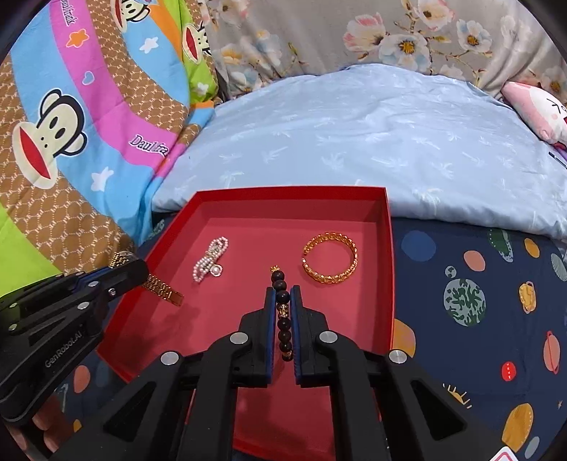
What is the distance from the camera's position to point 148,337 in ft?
0.632

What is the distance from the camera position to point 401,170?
24.8 centimetres

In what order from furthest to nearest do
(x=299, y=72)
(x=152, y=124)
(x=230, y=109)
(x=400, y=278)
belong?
(x=299, y=72)
(x=230, y=109)
(x=152, y=124)
(x=400, y=278)

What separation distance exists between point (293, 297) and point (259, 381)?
51 millimetres

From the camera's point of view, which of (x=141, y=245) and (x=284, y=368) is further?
(x=141, y=245)

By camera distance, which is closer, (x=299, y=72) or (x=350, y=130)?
(x=350, y=130)

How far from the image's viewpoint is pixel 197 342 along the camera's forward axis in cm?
18.3

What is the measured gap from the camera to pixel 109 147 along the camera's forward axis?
1.180 ft

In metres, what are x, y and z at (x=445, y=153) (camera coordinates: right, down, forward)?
(0.250, -0.122, 0.266)

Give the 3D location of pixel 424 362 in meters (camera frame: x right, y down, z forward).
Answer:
(0.111, 0.102, 0.127)

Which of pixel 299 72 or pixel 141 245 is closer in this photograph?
pixel 141 245

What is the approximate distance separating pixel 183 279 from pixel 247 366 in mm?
205

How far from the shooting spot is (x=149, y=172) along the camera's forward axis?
1.208 feet

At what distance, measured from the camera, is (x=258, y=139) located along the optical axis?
0.398 meters

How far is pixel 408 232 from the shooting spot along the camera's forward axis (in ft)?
0.729

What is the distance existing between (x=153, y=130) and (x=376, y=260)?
0.537 metres

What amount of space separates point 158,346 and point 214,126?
551 millimetres

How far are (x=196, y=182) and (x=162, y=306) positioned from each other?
7.75 inches

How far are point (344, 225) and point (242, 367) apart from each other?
0.673ft

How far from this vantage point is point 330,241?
0.236 m

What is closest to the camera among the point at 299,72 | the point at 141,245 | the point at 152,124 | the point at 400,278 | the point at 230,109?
the point at 400,278

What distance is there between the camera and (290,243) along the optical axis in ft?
0.810

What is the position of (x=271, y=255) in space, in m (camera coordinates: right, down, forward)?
(-0.013, 0.027, 0.241)
